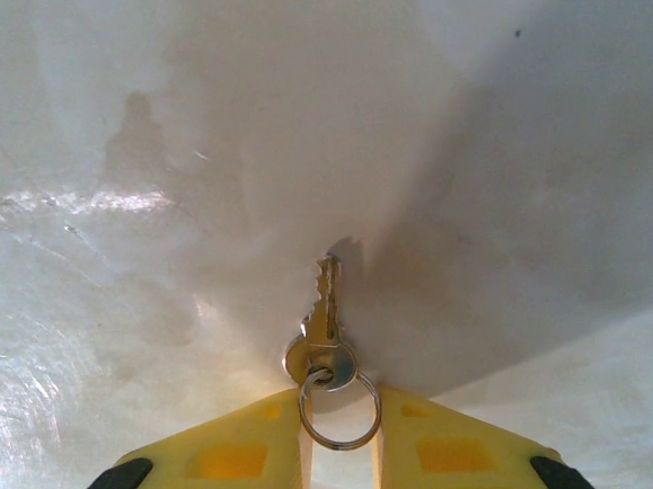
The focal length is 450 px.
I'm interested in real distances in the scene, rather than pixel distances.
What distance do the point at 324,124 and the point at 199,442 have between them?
52 mm

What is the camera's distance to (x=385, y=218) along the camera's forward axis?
69mm

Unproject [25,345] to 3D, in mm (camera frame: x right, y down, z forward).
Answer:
(-54, 18, 81)

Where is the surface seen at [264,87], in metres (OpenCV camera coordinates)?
(-0.008, -0.021, 0.058)

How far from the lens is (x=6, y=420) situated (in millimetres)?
91

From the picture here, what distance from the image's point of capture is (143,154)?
6.2 centimetres

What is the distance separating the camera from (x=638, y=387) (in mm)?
94

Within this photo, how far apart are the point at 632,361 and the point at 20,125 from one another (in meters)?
0.115

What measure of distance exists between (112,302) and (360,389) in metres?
0.050

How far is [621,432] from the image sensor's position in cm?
10.2

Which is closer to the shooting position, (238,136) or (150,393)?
(238,136)

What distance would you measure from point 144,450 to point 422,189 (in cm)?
5.7

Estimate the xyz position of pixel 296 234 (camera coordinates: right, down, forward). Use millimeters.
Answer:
(-5, -2, 70)

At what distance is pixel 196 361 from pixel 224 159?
0.135 ft

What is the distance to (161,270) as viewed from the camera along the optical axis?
0.073 metres

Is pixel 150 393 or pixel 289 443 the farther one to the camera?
pixel 150 393

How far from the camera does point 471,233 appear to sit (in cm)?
7.1

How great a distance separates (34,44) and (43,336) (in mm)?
50

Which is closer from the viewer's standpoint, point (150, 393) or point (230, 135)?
point (230, 135)

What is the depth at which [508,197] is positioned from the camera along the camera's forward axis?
2.68 inches

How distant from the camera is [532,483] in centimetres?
5.7
